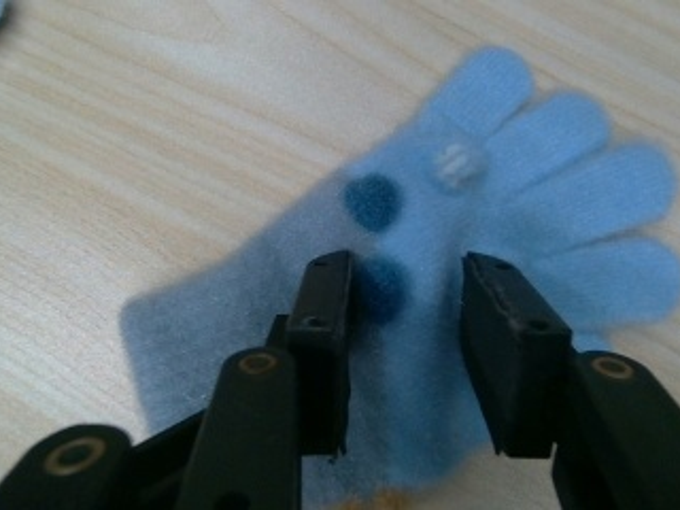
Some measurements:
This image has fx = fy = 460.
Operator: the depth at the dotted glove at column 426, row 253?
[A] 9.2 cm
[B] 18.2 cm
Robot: A
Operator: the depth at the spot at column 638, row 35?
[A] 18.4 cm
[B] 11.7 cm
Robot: B
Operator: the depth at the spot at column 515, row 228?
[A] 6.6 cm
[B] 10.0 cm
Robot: B
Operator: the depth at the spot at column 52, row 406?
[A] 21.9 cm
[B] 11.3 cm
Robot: B
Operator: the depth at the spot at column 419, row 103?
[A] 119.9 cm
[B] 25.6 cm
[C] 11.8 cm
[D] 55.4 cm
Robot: C
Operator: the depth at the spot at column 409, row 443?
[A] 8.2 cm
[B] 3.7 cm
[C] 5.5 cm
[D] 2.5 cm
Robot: A
